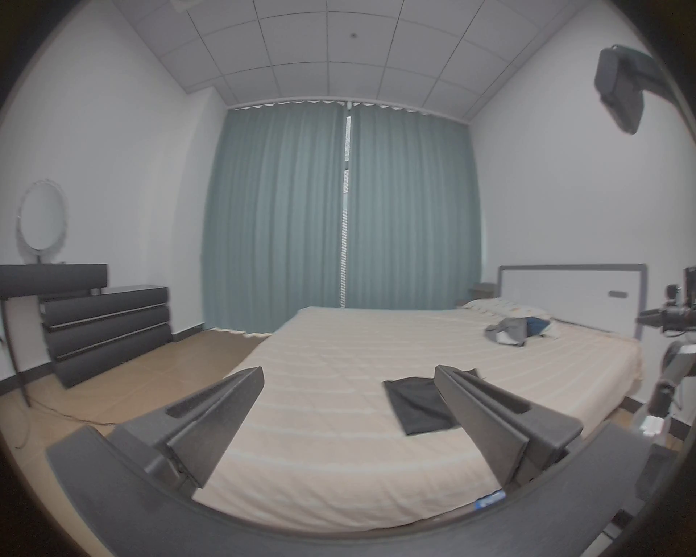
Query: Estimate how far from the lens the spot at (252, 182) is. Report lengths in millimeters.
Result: The depth is 1822 millimeters.
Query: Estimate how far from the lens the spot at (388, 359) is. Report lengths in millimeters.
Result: The depth is 672 millimeters.
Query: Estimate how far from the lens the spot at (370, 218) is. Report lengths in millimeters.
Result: The depth is 1903 millimeters.
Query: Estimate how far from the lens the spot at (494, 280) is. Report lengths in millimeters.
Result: The depth is 1781 millimeters.
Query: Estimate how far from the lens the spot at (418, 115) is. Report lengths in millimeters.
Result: The depth is 1880 millimeters.
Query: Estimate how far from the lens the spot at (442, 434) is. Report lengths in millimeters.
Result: The depth is 291 millimeters.
